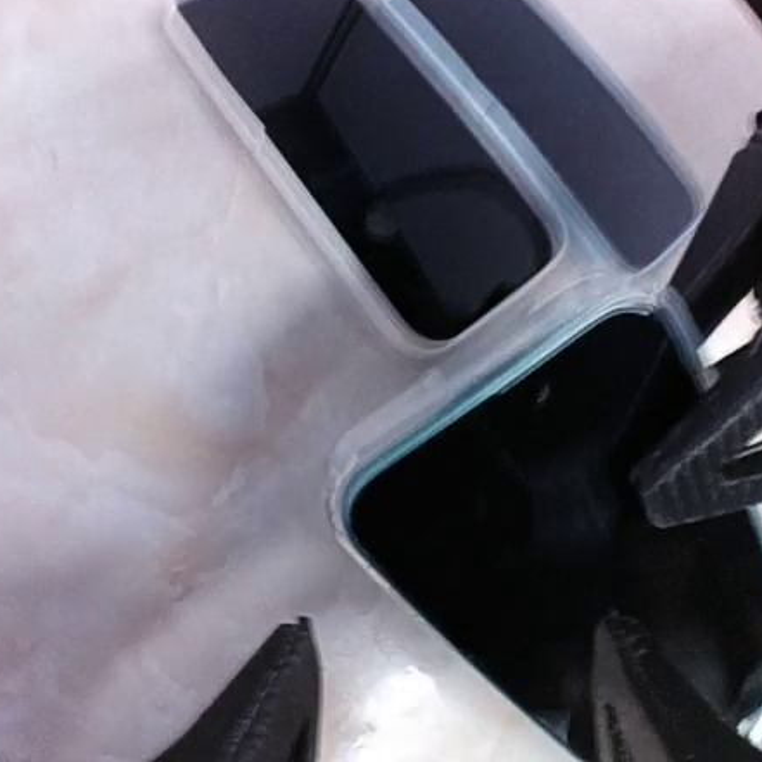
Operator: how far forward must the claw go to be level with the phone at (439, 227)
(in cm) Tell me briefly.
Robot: That'd be 12.0 cm.
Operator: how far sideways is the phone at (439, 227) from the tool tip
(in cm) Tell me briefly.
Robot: About 0.3 cm to the left.
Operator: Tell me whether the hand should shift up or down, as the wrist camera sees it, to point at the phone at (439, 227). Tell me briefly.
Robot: Up, as the camera sees it.
